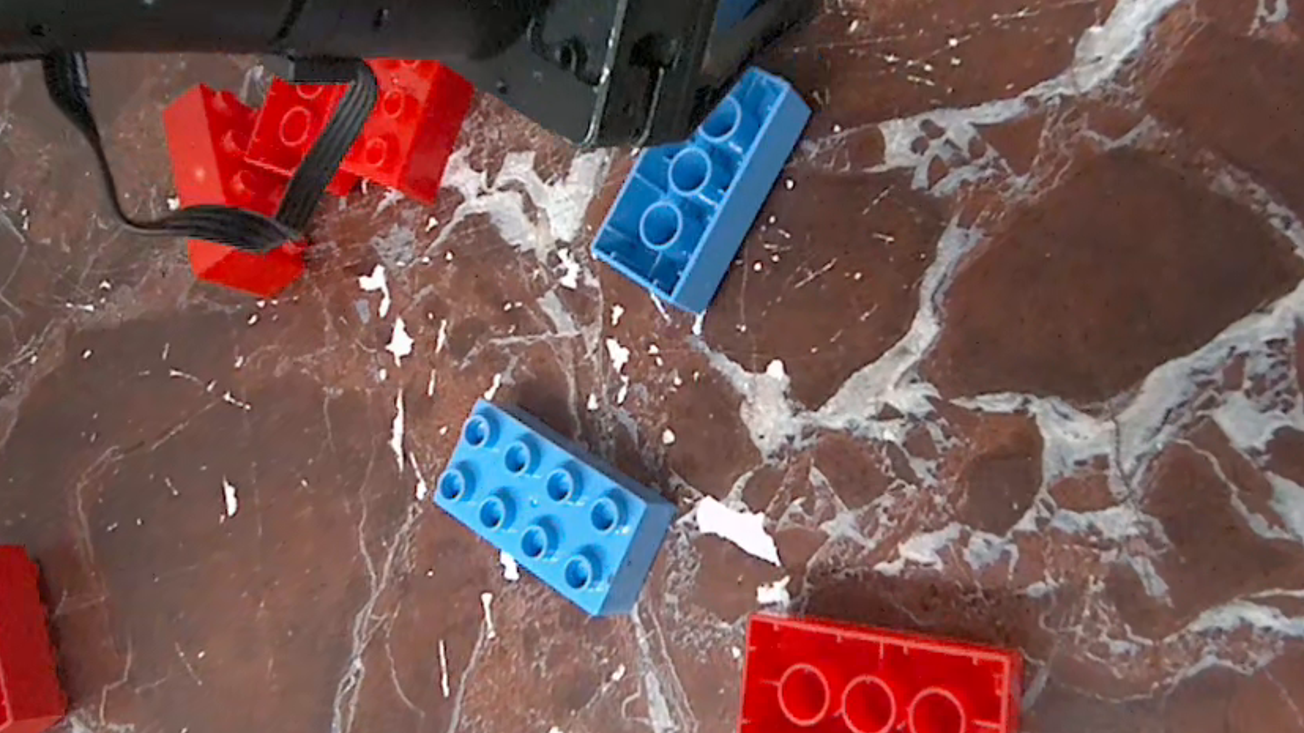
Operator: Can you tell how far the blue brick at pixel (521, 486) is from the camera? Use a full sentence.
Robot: The depth of the blue brick at pixel (521, 486) is 30.0 cm.
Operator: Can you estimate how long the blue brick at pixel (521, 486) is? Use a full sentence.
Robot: The longest visible dimension of the blue brick at pixel (521, 486) is 6.6 cm.
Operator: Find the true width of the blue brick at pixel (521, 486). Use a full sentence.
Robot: The physical width of the blue brick at pixel (521, 486) comes out to 3.3 cm.
